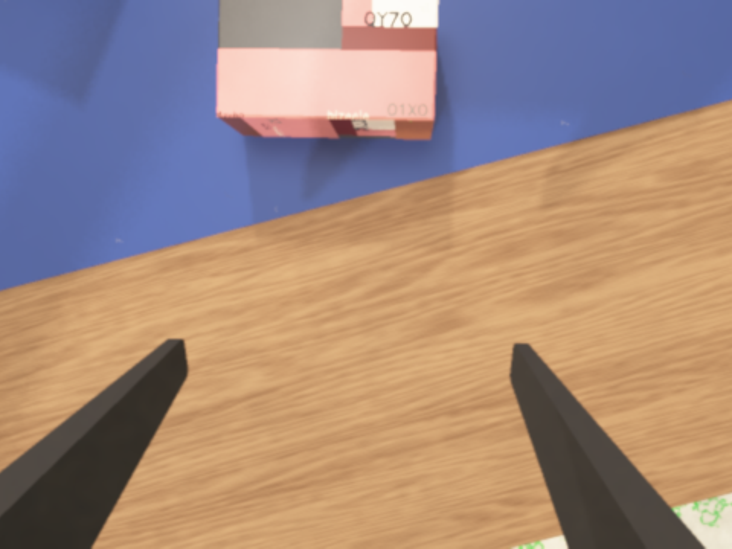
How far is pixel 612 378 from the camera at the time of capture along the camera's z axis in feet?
0.74

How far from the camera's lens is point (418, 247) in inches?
9.09

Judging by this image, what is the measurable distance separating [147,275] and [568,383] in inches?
7.91

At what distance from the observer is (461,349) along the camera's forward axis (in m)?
0.23

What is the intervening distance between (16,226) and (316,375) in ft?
0.52

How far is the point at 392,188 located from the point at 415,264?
0.119 feet

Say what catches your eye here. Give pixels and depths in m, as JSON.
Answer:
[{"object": "box", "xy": [328, 67], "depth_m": 0.196}]

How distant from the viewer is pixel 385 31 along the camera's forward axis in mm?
194

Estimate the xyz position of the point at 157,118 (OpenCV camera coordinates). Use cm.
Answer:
(-9.5, -7.2, 23.7)

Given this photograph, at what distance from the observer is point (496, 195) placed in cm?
22.7

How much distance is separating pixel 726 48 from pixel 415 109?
0.14 metres

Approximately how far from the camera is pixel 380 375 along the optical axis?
0.769 feet

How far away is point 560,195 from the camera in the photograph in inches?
8.85

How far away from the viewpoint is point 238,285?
0.783ft

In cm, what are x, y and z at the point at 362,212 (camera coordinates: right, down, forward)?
(-0.1, -2.8, 23.3)
